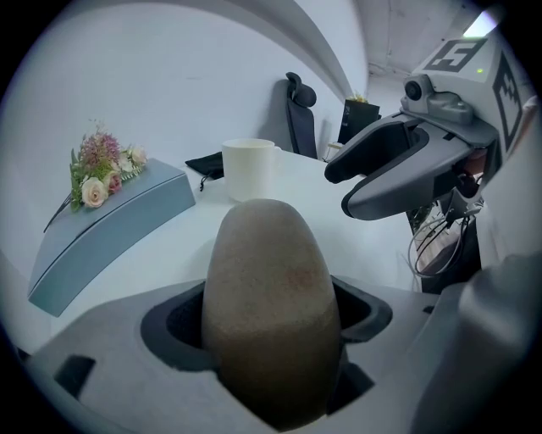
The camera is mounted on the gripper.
What's the distance from my viewpoint to the point at x=279, y=132?
Answer:
703 millimeters.
What's the distance from my viewpoint to the point at x=286, y=145?
Answer:
819 millimeters.
Which of these is closer to the viewer: the point at x=348, y=133 or the point at x=379, y=237?
Answer:
The point at x=379, y=237.
If you stretched a string from the point at x=286, y=145 straight to the point at x=379, y=237, how long would it be?
Answer:
830 millimeters.
What depth does the camera see the point at x=168, y=224 at?
Answer:
158 millimeters.
